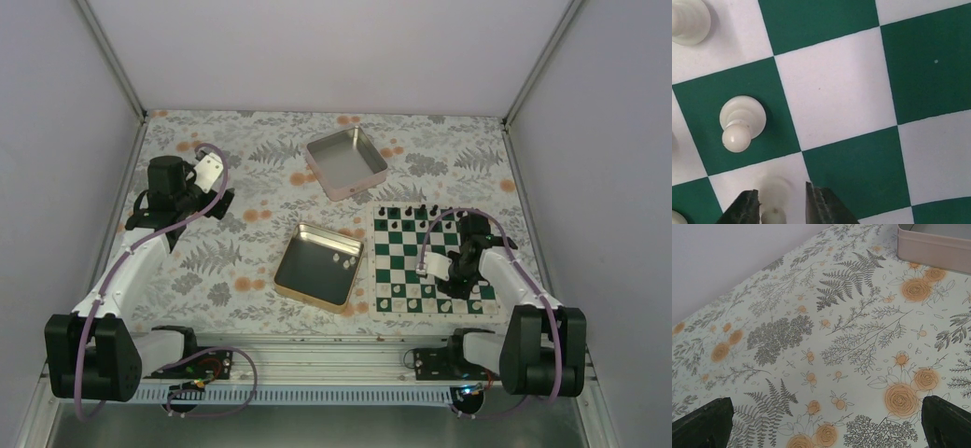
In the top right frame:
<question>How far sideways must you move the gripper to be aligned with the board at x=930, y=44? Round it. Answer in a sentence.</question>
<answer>For the fingers to line up with the board at x=930, y=44, the hand should shift 5 cm right.</answer>
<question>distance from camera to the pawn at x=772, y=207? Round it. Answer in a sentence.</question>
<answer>The pawn at x=772, y=207 is at a depth of 10 cm.</answer>
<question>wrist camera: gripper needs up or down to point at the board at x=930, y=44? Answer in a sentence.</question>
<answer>In the camera picture, the jaws need to travel toward the board at x=930, y=44 by going up.</answer>
